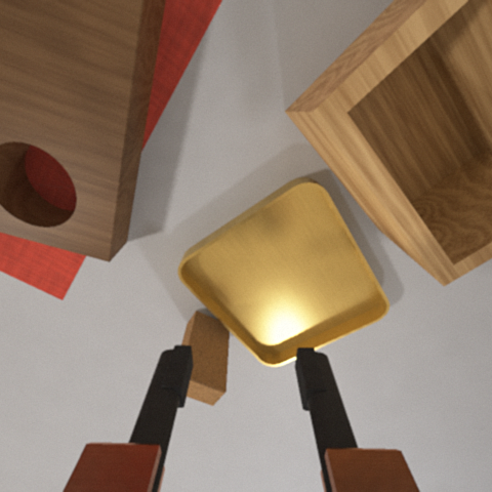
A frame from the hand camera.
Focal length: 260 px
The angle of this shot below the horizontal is 63 degrees.
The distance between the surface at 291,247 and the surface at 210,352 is 9.2 centimeters.
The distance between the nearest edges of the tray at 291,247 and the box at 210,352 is 0.4 centimeters.
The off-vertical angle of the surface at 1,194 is 0 degrees.
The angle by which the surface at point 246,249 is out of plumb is 90 degrees.
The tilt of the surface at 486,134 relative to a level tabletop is 90 degrees.
